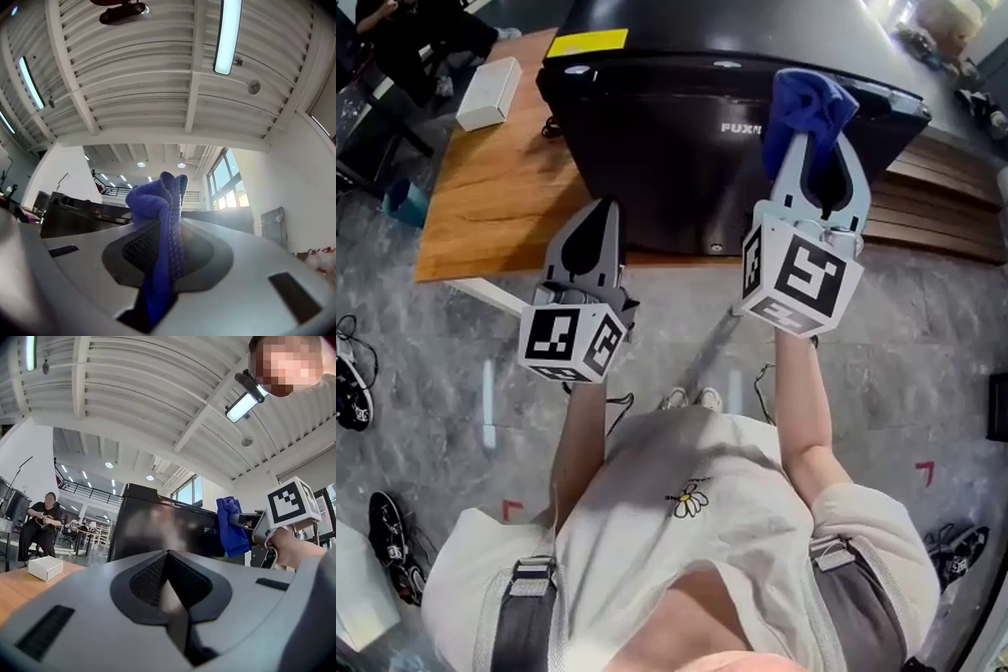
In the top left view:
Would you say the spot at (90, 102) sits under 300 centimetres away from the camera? yes
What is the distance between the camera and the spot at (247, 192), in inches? About 94.2 inches from the camera.
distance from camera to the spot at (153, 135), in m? I'd say 1.764 metres.
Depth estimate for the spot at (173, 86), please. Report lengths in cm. It's 125.0 centimetres away.
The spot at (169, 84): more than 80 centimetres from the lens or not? yes
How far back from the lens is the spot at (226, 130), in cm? About 179.9 centimetres from the camera.
